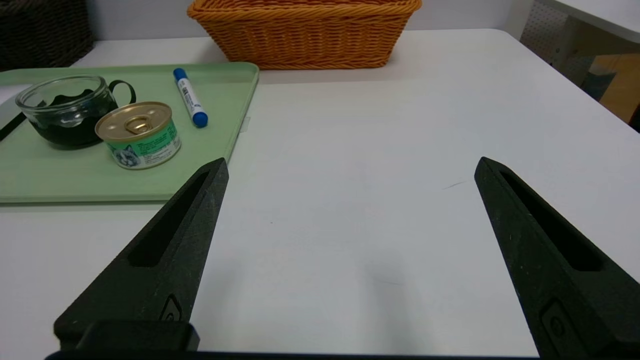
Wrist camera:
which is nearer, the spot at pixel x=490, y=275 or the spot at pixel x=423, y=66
spot at pixel x=490, y=275
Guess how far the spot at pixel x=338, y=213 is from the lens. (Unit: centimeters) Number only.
25.6
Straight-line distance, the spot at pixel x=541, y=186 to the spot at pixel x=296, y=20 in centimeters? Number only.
31.6
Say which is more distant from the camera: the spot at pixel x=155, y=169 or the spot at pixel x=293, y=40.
spot at pixel x=293, y=40
